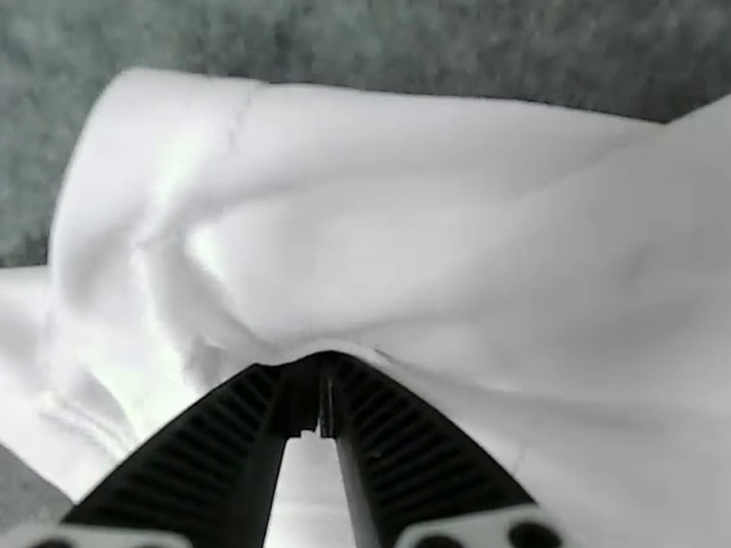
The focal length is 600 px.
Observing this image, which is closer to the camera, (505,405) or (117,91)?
(117,91)

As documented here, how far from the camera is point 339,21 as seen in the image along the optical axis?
0.292ft

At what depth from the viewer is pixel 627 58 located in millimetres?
93

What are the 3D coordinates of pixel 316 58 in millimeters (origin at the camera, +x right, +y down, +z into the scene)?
(-8, -34, 92)

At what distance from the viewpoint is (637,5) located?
89 mm

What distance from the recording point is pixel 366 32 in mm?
90

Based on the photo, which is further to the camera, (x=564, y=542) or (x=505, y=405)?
(x=505, y=405)

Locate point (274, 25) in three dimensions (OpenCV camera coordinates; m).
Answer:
(-0.014, -0.038, 0.089)

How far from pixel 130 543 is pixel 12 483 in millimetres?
74

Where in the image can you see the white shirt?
(461,264)

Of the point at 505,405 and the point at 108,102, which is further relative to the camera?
the point at 505,405

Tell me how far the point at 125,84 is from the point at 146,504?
6.4cm

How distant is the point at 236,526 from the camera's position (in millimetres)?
84

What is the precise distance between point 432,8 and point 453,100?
0.048ft

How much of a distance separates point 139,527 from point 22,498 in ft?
0.233

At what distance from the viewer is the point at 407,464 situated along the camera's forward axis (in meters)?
0.091

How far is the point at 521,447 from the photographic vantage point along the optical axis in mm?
118

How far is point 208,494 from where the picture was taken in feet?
0.281
